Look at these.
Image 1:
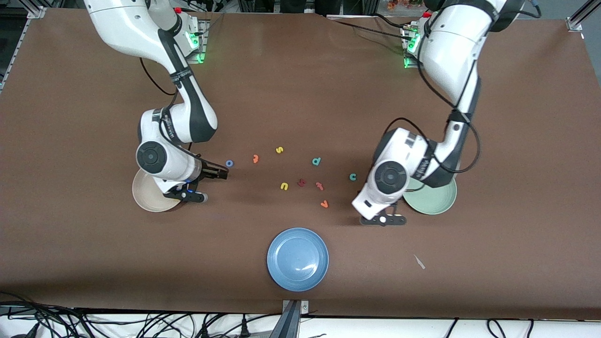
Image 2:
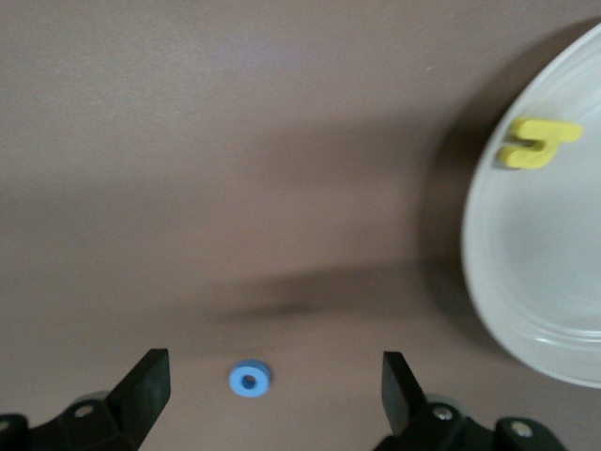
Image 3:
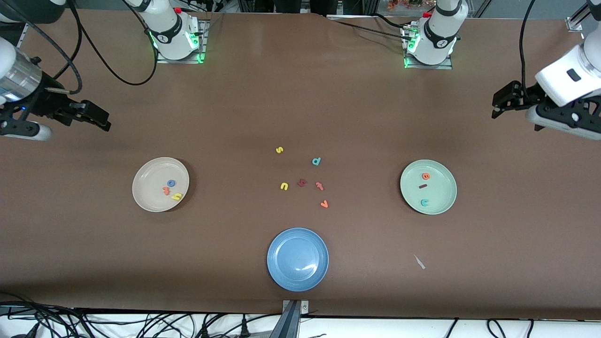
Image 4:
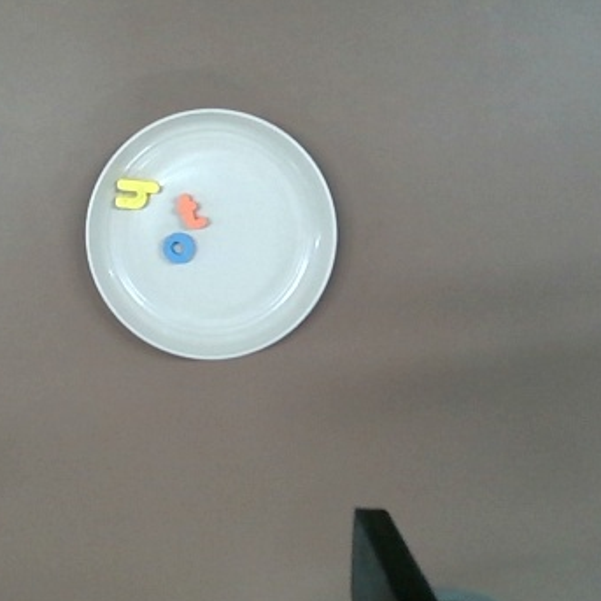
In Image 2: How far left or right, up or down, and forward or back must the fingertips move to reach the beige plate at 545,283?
148mm to the right, 23mm up, 41mm forward.
